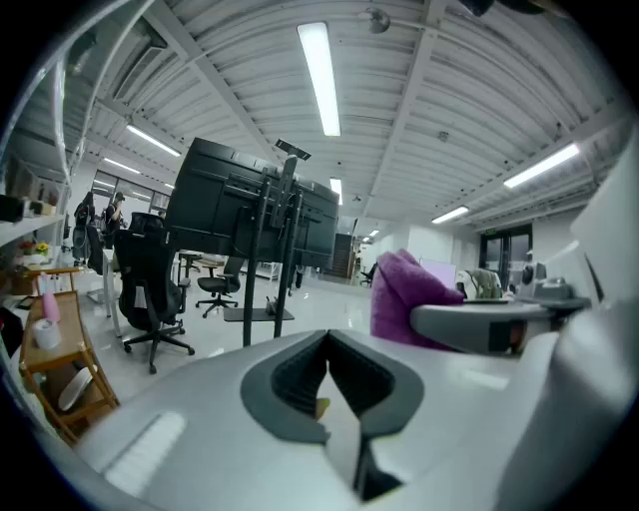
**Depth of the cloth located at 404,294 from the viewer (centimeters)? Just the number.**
10.9

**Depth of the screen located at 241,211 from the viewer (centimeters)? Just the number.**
82.4

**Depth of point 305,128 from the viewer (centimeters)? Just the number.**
182.5

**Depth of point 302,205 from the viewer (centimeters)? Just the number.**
98.2

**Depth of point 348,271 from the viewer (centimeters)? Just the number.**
444.2

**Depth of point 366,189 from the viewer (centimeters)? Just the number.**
336.1

